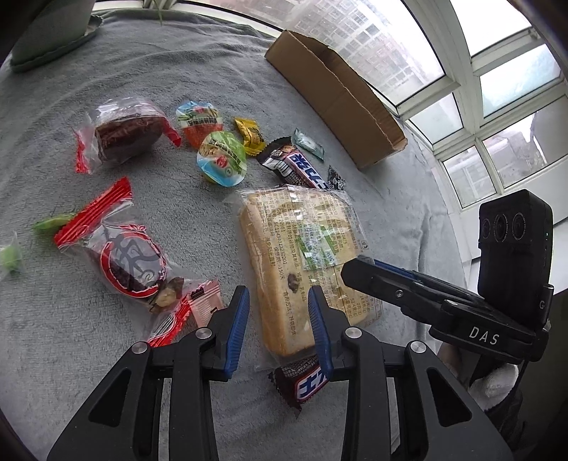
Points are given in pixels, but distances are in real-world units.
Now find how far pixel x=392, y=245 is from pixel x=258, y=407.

0.257 m

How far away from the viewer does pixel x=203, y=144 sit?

0.136 m

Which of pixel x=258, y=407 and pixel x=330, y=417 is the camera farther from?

pixel x=330, y=417

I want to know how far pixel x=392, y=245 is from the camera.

0.275 m

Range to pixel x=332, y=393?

0.147 m

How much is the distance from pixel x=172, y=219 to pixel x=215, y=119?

0.089 m

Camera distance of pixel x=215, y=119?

0.152 m

